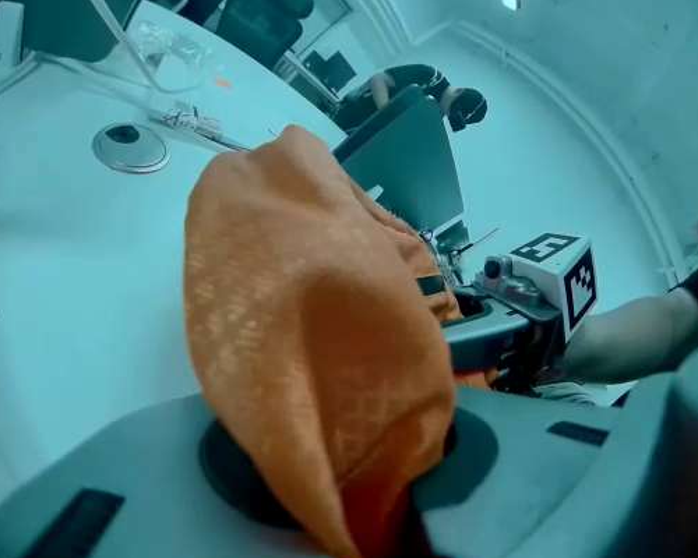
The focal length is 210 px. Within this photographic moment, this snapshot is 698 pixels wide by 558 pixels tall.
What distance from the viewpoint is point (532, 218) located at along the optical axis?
164.6cm

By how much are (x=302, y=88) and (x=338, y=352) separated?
321.6 cm

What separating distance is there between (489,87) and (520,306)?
3.022m

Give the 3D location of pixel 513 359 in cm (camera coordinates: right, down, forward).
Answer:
(14.4, 7.3, 15.5)

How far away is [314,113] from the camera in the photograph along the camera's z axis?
65.1 cm

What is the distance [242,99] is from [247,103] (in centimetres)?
1.2

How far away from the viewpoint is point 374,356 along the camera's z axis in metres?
0.062

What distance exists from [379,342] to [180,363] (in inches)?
4.17

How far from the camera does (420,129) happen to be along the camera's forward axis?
0.343 m

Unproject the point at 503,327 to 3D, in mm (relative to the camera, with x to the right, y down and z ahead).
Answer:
(109, 35, 129)

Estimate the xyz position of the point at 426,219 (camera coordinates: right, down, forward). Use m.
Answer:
(0.324, -0.246, 0.828)

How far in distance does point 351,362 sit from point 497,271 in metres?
0.182

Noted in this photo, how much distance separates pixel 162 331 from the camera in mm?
91

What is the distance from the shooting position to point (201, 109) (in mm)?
173

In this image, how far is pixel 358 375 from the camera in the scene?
0.206ft

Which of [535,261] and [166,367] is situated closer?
[166,367]

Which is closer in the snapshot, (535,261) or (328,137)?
(535,261)

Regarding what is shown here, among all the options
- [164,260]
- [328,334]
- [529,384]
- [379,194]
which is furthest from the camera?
[379,194]

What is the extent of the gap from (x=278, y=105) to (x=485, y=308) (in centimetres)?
55.9

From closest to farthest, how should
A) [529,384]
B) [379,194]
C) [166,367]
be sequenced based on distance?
[166,367]
[529,384]
[379,194]

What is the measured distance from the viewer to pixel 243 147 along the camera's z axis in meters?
0.210

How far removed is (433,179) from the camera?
53.6cm

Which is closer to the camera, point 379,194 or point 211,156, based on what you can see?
point 211,156
